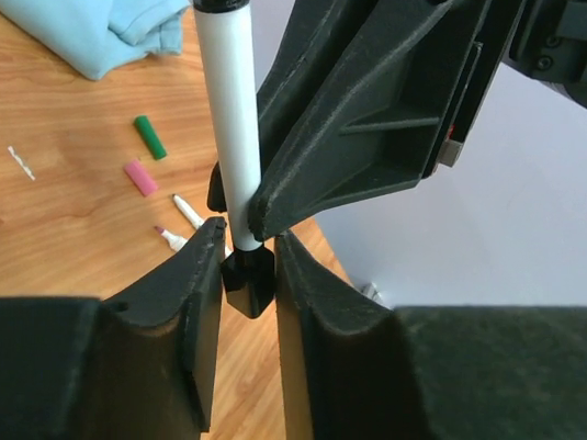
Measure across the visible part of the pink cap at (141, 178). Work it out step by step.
Physical span ≈ 2.9 cm
Opposite edges: (129, 163), (152, 191)
Apparent span = √((152 - 129)² + (191 - 163)²) = 36 px
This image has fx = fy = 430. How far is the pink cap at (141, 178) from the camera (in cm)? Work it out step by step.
Depth = focal length × physical span / apparent span = 430 × 2.9 / 36 = 34.6 cm
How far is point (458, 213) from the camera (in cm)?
58.4
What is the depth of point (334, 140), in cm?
11.6
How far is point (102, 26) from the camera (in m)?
0.370
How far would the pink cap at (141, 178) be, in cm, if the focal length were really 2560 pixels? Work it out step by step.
Depth = focal length × physical span / apparent span = 2560 × 2.9 / 36 = 206.2 cm
